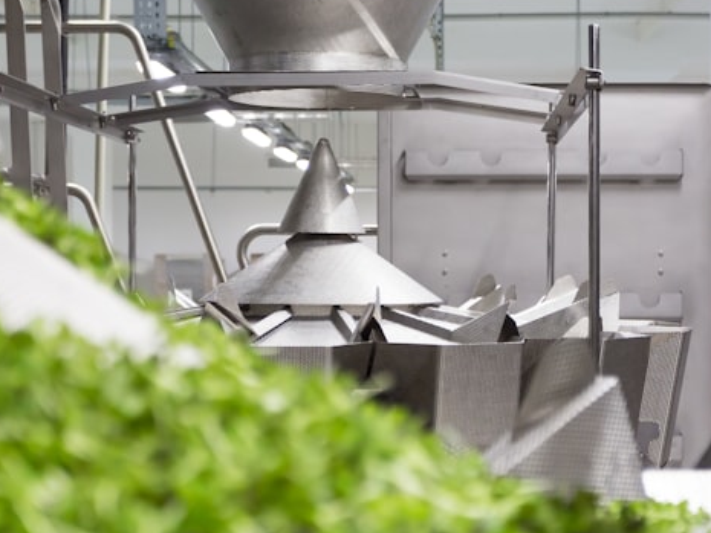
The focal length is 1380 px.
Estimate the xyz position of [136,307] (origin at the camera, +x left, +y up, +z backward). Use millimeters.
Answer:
(184, -35, -1162)

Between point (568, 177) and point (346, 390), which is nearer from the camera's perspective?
point (346, 390)

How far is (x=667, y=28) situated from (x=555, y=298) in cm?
1150

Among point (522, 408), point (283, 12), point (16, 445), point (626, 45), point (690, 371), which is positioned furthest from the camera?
point (626, 45)

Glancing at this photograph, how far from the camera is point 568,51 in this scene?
1392 cm

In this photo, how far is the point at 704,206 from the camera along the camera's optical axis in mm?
4957

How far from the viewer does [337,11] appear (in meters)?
2.48

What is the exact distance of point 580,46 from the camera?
43.2 feet

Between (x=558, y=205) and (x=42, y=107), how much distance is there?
2.70 meters

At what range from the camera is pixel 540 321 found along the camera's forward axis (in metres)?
2.40

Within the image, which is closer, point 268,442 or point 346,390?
point 268,442

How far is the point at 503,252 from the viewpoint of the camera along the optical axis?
198 inches

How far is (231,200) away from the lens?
18.8 m

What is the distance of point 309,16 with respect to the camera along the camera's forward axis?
2.48m

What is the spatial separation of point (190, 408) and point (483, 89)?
4.90 ft

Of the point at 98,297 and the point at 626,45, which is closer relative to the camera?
the point at 98,297

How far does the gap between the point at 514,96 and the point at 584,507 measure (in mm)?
1616

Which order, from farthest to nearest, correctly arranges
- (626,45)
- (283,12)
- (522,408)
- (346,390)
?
(626,45) → (283,12) → (522,408) → (346,390)

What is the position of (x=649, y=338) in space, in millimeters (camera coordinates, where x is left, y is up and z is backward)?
(-463, -114, -2188)

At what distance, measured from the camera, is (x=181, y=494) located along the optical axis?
0.74m

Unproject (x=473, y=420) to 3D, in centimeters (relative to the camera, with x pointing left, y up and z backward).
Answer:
(-14, -19, -167)

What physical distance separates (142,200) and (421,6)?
55.4 ft

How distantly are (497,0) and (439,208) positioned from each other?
783cm
